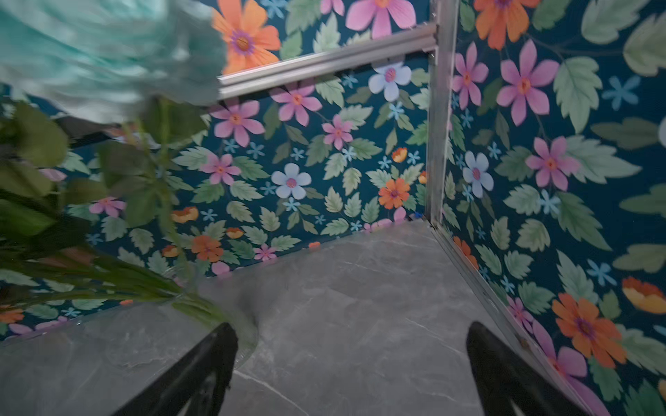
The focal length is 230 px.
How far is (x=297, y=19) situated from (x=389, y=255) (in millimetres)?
475

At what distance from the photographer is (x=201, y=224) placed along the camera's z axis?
1.775 feet

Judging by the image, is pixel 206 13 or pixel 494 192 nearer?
pixel 206 13

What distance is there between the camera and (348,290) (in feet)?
1.68

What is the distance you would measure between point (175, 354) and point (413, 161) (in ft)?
2.12

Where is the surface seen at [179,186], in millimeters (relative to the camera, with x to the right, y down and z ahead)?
(-342, -32, 485)

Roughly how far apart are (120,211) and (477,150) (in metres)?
0.71

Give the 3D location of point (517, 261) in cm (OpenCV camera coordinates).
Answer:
(31.1, 9.8, 41.7)

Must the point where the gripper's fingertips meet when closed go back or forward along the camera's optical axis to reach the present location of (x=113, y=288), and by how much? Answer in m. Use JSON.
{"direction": "forward", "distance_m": 0.182}

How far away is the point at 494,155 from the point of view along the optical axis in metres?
0.41

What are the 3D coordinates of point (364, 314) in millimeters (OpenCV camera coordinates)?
(42, 208, 466)

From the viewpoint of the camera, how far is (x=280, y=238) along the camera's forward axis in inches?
23.96

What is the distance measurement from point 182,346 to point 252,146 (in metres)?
0.41

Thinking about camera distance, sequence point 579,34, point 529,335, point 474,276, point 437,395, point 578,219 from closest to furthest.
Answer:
point 579,34
point 578,219
point 437,395
point 529,335
point 474,276

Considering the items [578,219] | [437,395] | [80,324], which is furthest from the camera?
[80,324]

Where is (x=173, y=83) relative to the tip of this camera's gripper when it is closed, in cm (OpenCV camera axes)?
(-8.9, -10.9, 2.6)

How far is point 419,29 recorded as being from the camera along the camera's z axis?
1.317ft

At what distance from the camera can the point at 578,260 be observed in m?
0.32

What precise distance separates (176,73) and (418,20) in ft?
1.41

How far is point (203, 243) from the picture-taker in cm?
56.9

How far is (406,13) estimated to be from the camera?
0.40 meters

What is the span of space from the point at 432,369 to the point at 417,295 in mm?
125

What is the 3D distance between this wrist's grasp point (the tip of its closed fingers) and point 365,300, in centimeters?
42.1

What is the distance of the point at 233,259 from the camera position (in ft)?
2.01

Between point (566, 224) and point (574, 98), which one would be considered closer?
point (574, 98)

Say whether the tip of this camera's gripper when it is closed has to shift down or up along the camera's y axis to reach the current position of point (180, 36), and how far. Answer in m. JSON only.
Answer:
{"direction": "up", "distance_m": 0.127}
